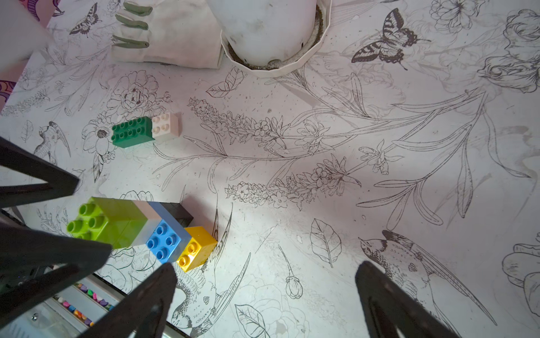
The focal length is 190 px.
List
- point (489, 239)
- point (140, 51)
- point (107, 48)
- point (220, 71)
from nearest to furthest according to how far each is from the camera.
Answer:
point (489, 239) → point (220, 71) → point (140, 51) → point (107, 48)

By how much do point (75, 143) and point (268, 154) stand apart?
36.8 centimetres

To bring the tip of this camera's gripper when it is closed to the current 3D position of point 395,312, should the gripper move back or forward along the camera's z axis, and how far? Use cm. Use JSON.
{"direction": "back", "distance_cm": 2.6}

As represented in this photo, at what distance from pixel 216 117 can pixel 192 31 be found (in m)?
0.16

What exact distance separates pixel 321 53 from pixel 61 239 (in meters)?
0.31

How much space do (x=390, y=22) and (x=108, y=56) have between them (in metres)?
0.50

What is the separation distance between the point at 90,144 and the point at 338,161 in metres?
0.42

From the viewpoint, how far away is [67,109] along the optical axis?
37.7 cm

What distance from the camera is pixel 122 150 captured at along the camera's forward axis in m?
0.32

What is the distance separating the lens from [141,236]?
193 mm

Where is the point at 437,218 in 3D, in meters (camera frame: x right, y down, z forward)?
(0.180, 0.052, 0.198)

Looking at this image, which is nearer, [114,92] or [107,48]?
[114,92]

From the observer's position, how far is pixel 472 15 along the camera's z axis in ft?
0.77

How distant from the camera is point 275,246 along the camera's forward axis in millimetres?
230

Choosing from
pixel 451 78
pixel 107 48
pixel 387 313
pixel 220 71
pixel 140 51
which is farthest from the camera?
pixel 107 48

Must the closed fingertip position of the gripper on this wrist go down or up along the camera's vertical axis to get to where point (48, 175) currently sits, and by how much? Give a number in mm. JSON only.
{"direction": "up", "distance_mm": 44}

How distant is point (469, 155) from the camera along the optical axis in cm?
20.4

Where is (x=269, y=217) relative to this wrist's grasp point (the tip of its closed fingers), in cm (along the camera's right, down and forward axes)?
(0.5, 1.1, 14.4)

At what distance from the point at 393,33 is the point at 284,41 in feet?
0.48

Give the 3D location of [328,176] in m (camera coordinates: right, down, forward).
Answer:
(0.078, 0.013, 0.233)

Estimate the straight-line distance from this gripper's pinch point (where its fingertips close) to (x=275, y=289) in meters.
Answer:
0.15

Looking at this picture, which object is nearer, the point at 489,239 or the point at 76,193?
the point at 489,239

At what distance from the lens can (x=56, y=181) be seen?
0.14 metres

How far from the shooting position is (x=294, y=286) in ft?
0.71

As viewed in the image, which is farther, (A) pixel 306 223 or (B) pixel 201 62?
(B) pixel 201 62

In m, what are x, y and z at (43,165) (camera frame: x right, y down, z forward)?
(-0.156, 0.000, 0.133)

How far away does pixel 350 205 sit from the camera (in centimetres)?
22.0
